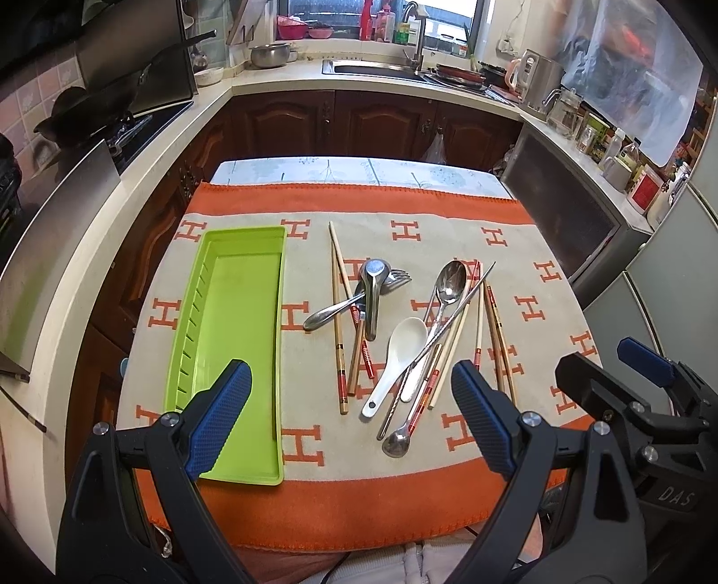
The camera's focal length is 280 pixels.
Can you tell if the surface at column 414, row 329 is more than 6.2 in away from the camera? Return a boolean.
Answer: True
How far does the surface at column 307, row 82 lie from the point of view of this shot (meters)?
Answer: 0.706 m
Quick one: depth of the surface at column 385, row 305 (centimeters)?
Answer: 34.4 cm
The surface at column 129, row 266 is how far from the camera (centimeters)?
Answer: 34.0 cm
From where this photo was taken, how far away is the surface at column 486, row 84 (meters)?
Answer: 1.009 m
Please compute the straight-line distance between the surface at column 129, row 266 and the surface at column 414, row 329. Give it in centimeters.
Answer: 44.3 cm
